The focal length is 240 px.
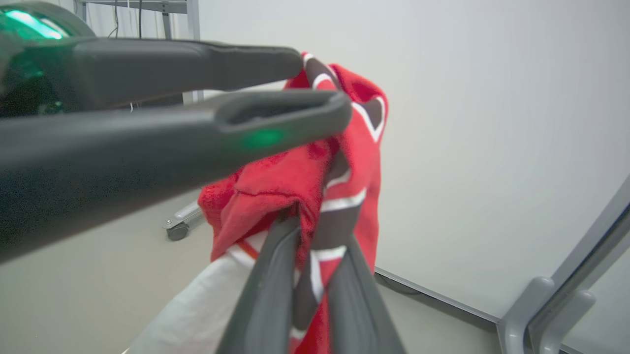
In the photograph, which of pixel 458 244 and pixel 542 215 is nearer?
pixel 542 215

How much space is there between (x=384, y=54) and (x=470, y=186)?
12.74 inches

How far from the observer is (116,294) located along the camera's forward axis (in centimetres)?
59.8

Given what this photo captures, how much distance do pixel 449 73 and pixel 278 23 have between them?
15.04 inches

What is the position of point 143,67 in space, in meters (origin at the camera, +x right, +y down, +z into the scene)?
(-0.048, -0.030, 0.067)

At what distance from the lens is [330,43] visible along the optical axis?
0.512 metres

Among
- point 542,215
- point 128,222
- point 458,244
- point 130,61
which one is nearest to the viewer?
point 130,61

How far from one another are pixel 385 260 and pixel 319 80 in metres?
0.669

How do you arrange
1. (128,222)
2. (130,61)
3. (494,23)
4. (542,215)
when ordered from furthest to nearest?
1. (128,222)
2. (542,215)
3. (494,23)
4. (130,61)

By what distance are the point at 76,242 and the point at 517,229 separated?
1.187 metres

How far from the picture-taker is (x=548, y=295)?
19.86 inches

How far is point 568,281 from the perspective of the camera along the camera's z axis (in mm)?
484

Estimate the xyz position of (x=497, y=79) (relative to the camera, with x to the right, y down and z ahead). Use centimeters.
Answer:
(32.3, -16.8, 41.1)

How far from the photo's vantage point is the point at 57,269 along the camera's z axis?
0.631 meters

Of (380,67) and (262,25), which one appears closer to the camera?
(380,67)

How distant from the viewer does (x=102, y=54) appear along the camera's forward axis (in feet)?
0.201

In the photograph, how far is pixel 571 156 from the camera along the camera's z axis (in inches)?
15.87

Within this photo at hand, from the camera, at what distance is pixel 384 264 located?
0.670m

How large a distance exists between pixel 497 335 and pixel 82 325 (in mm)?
1038

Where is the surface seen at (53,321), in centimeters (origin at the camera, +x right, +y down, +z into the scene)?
(-60.5, 34.2, 51.4)

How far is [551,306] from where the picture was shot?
0.513 metres

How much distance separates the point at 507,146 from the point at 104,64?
1.858 ft

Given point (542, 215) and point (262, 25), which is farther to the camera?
point (262, 25)
